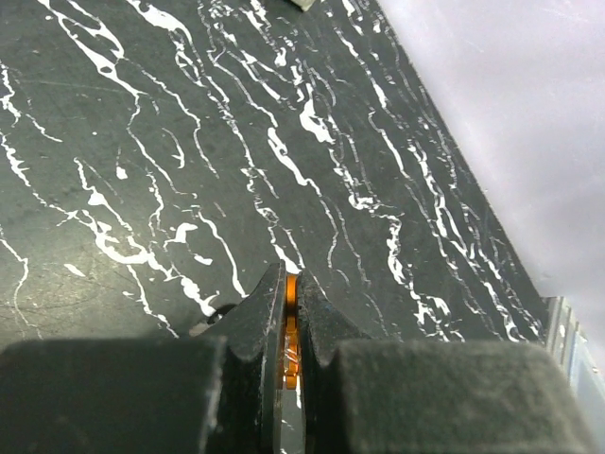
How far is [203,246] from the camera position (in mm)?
228

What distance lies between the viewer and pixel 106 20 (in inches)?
8.95

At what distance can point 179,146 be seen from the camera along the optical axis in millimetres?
236

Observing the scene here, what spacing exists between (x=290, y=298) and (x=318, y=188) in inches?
7.57

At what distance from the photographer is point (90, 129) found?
204mm

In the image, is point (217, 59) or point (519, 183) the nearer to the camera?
point (217, 59)

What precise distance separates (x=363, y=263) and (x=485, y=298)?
210mm

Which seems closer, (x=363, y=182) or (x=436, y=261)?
(x=363, y=182)

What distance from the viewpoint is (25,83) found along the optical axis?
0.190 m

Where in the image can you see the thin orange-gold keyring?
(291, 331)

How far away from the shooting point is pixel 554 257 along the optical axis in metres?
0.535

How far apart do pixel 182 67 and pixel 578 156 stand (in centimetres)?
47.6

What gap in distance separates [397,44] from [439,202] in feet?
0.685

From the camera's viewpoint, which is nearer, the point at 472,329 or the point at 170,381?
the point at 170,381

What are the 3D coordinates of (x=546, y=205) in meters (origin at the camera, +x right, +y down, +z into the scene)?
(0.346, -0.033, 0.505)

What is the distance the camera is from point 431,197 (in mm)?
416

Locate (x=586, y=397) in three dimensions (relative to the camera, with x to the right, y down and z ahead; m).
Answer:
(0.440, 0.254, 0.554)

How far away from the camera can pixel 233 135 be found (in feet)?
0.869
